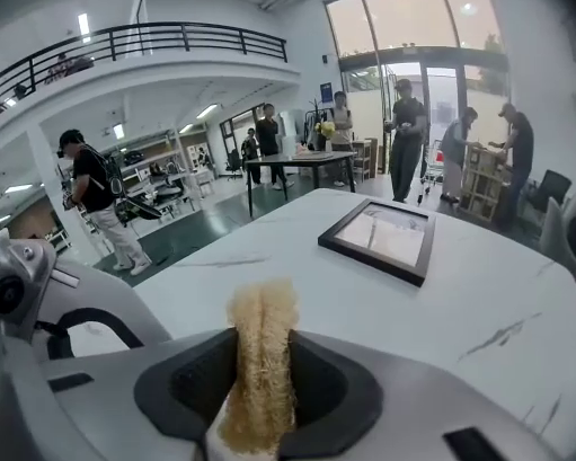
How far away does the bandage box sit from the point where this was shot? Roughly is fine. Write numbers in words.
no bandage box in view

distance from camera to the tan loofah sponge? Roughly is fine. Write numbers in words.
nine centimetres

